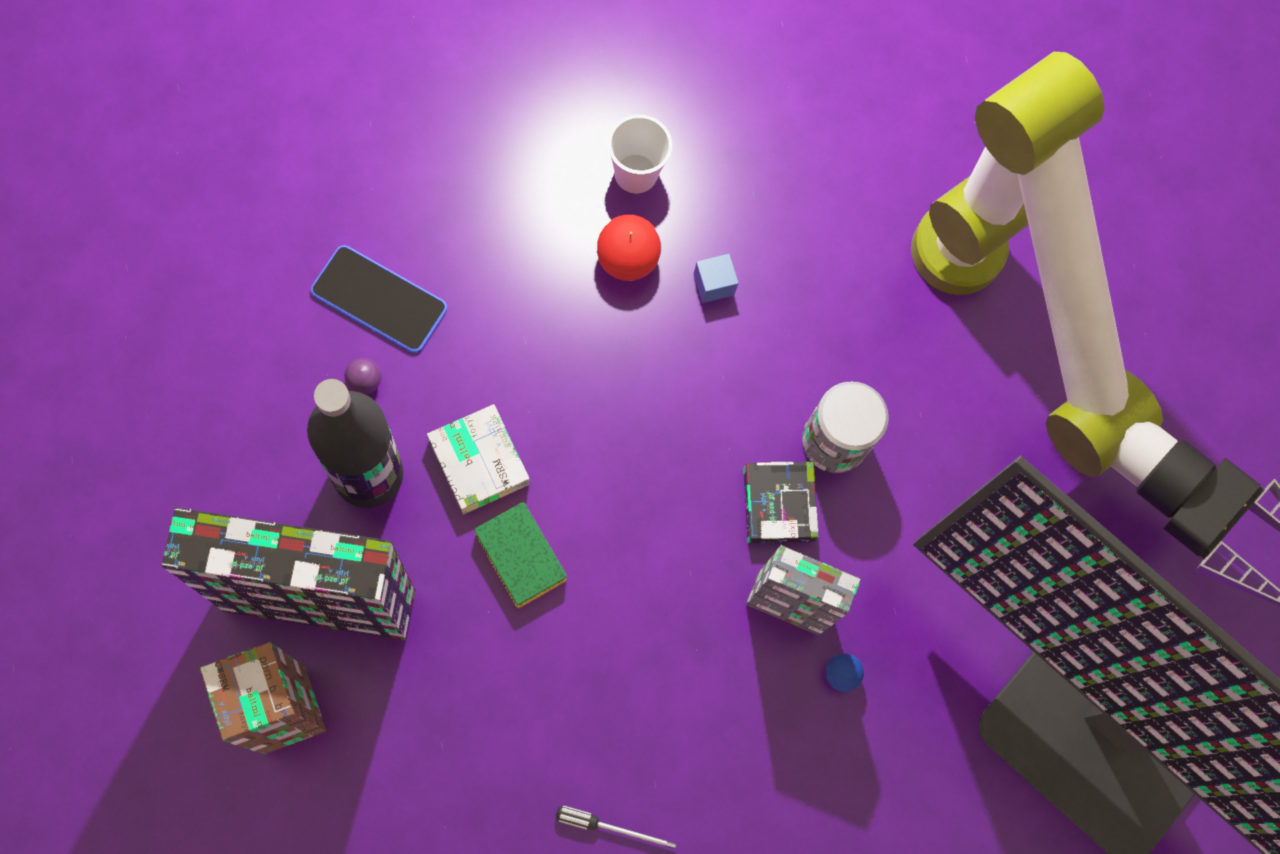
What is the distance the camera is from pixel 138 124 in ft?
5.726

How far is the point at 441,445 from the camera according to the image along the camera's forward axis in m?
1.639

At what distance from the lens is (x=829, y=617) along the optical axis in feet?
5.033

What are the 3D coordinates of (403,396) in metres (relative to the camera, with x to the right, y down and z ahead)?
(-0.259, -0.033, 1.681)

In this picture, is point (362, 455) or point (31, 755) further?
point (31, 755)

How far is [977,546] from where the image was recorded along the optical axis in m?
1.435

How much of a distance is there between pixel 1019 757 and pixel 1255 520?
1.270 feet

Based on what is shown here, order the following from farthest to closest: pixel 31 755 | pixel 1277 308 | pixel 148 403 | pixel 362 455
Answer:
pixel 1277 308
pixel 148 403
pixel 31 755
pixel 362 455

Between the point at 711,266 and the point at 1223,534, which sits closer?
the point at 1223,534

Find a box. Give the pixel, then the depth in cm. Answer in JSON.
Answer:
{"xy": [780, 502], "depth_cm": 164.9}

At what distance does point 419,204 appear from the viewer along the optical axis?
1.741 metres

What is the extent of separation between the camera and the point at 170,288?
169.7cm

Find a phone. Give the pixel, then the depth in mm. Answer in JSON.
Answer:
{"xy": [379, 299], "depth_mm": 1700}

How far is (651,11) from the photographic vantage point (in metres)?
1.824

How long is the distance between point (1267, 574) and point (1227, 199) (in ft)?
1.464

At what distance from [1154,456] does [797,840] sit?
0.540 m

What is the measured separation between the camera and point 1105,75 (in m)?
1.839

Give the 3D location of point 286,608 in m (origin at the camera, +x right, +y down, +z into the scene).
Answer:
(-0.346, 0.178, 1.499)

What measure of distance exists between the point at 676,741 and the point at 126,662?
1.892 feet
